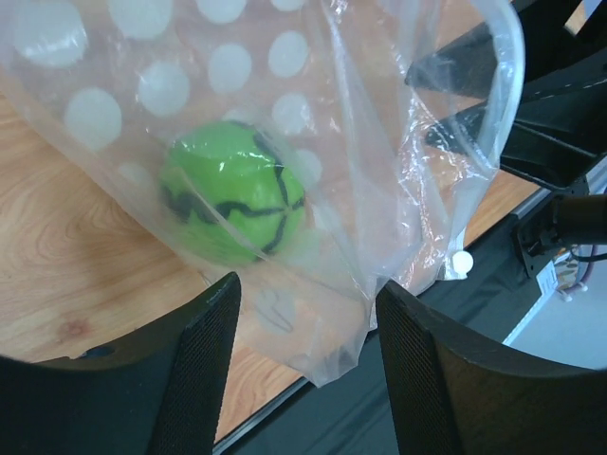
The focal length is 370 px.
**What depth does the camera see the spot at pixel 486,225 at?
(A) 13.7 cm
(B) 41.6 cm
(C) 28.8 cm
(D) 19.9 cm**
B

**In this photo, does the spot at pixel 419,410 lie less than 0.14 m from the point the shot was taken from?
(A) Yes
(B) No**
A

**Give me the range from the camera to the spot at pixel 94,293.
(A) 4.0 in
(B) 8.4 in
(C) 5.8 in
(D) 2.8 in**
B

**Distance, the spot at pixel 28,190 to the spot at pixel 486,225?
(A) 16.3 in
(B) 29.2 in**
A

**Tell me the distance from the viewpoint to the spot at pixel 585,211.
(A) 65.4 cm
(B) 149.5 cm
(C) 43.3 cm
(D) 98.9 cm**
C

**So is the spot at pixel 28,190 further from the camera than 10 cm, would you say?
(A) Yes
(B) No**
A

